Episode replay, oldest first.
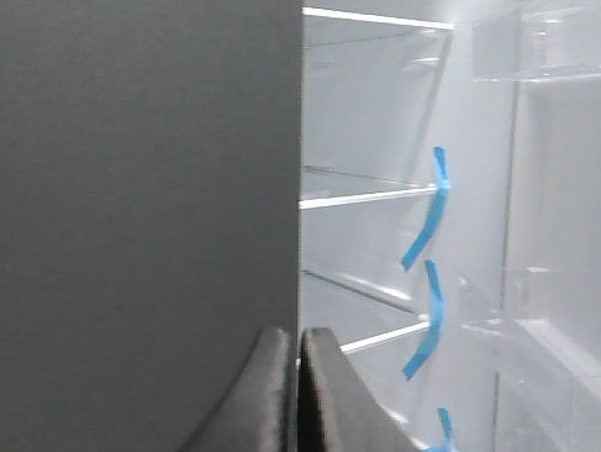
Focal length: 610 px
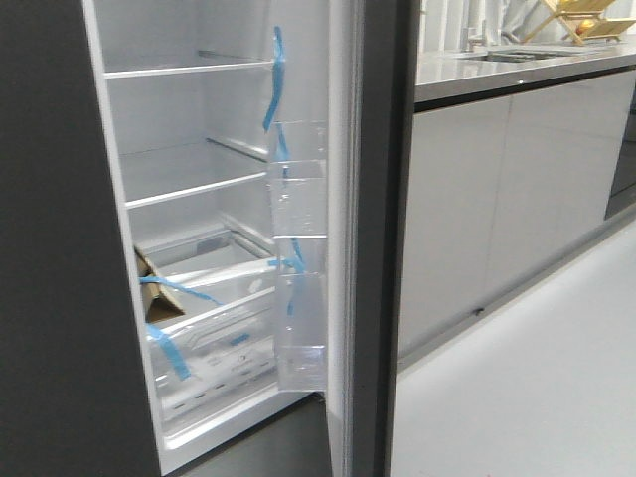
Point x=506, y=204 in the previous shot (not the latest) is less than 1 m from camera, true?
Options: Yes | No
Yes
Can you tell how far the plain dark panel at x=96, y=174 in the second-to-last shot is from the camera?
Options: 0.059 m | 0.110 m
0.110 m
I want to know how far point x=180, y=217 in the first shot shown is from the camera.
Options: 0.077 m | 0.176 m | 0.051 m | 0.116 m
0.116 m
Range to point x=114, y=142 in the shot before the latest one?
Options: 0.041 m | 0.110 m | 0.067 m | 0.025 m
0.110 m
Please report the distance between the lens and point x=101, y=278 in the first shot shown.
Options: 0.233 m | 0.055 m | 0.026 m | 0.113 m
0.113 m
